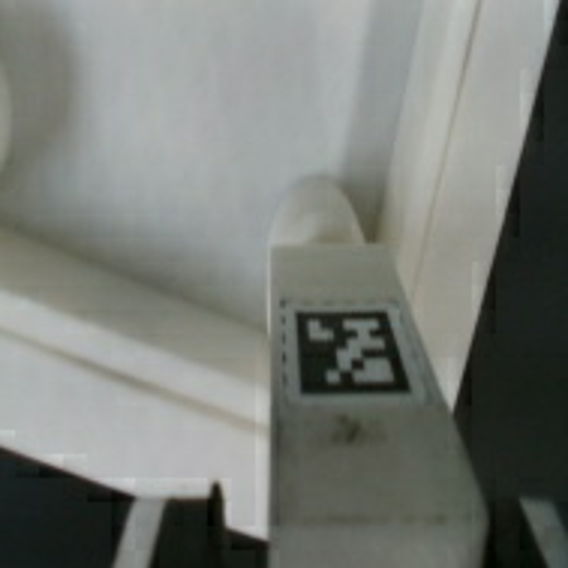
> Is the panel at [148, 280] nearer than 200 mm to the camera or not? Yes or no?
Yes.
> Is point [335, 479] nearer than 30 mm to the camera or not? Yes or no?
No.
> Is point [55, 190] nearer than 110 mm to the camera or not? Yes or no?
No.
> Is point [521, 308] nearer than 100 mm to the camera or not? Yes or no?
No.
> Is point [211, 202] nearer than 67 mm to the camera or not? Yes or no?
No.
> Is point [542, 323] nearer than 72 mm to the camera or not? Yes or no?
No.
